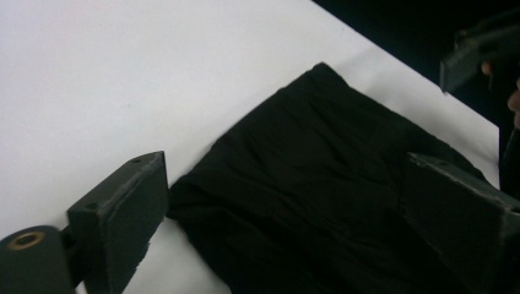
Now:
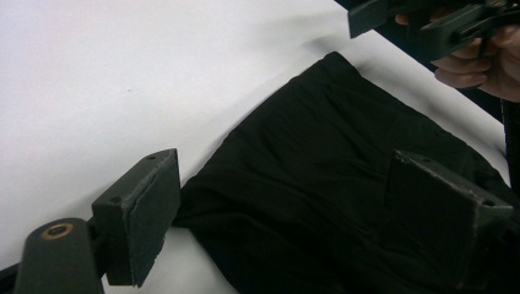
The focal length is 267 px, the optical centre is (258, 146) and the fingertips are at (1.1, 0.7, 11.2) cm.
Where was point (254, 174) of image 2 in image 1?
[238, 177]
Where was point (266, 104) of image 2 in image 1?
[253, 114]
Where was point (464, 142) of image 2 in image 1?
[447, 144]
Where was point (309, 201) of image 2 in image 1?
[283, 199]
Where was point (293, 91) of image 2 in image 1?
[279, 101]
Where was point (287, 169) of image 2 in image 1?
[270, 172]
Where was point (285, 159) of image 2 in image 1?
[269, 163]
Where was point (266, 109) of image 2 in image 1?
[254, 118]
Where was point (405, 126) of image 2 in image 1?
[387, 131]
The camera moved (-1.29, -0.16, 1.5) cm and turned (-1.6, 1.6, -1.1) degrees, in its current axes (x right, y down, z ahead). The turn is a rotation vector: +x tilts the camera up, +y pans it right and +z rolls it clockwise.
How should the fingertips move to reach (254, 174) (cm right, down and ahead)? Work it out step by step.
Match in image 1: (238, 177)
Lens distortion: small
Corrected for the turn = (238, 177) rotated by (1.6, -1.6, 1.1) degrees = (230, 169)
Disparity in x = 230 − 254 = -24 px
Pixels from centre = 230 − 258 = -28 px
Depth = (focal length × move right − pixels from centre × move ahead) / disparity = (267 × (-1.29) − (-28) × 1.5) / (-24) = (-344.43 − (-42)) / (-24) = -302.43 / (-24) = 12.6 cm
Right of the camera = (x − centre x) × depth / focal length = (254 − 258) × 12.6 / 267 = -0.2 cm
Down from the camera = (y − centre y) × depth / focal length = (174 − 146) × 12.6 / 267 = 1.3 cm
From the fingertips = (right, down, depth) − fingertips = (-0.2, 1.3, 12.6) − (1.1, 0.7, 11.2) = (-1.3, 0.6, 1.4) cm
Between the fingers? maybe
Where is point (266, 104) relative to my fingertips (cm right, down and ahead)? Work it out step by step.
Match in image 1: (253, 114)
Lens distortion: small
Corrected for the turn = (253, 114) rotated by (1.6, -1.6, 1.1) degrees = (246, 106)
Disparity in x = 246 − 266 = -20 px
Pixels from centre = 246 − 258 = -12 px
Depth = (focal length × move right − pixels from centre × move ahead) / disparity = (267 × (-1.29) − (-12) × 1.5) / (-20) = (-344.43 − (-18)) / (-20) = -326.43 / (-20) = 16.3 cm
Right of the camera = (x − centre x) × depth / focal length = (266 − 258) × 16.3 / 267 = 0.5 cm
Down from the camera = (y − centre y) × depth / focal length = (104 − 146) × 16.3 / 267 = -2.6 cm
From the fingertips = (right, down, depth) − fingertips = (0.5, -2.6, 16.3) − (1.1, 0.7, 11.2) = (-0.6, -3.3, 5.1) cm
Between the fingers? no
